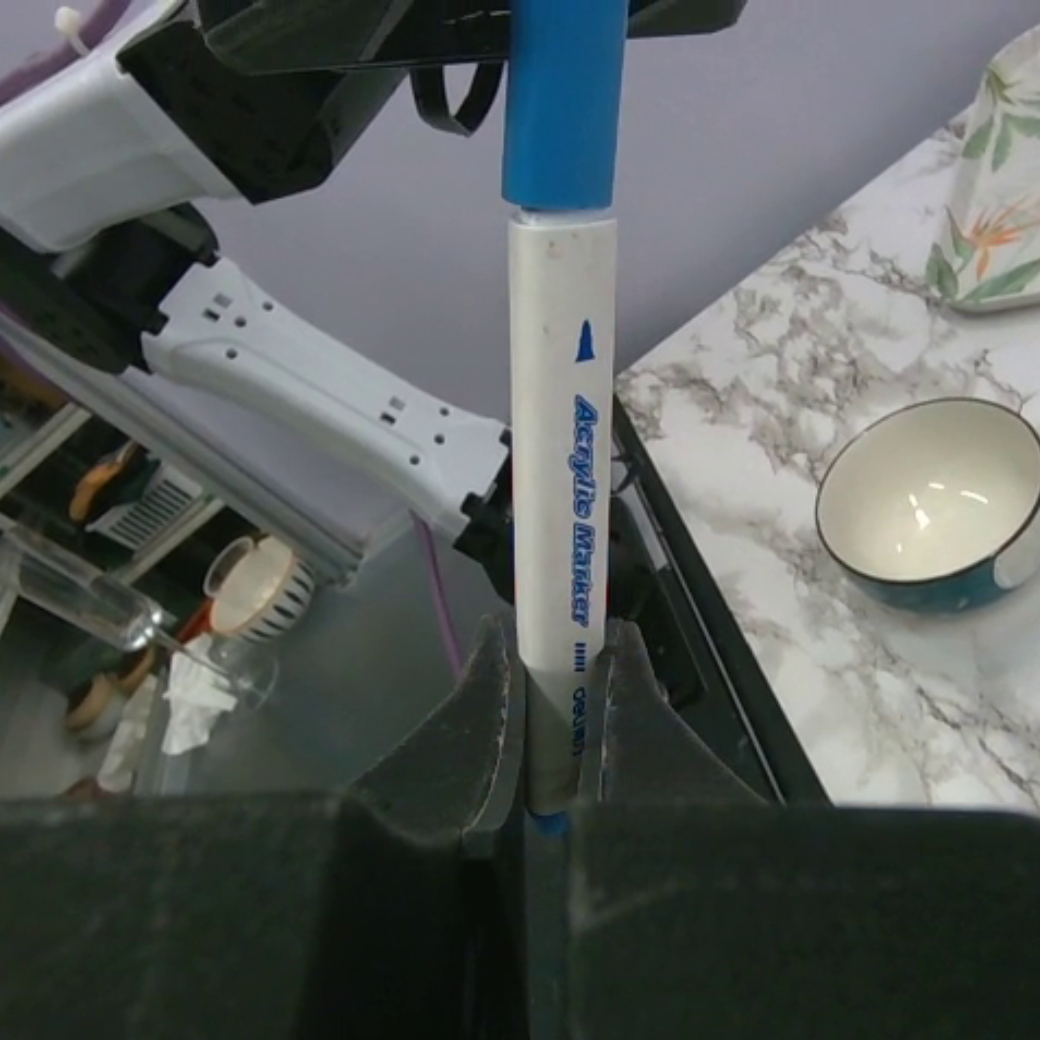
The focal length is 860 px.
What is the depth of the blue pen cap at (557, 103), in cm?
9.1
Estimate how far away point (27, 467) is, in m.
2.112
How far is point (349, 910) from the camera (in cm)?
3.6
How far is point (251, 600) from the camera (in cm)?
80.1
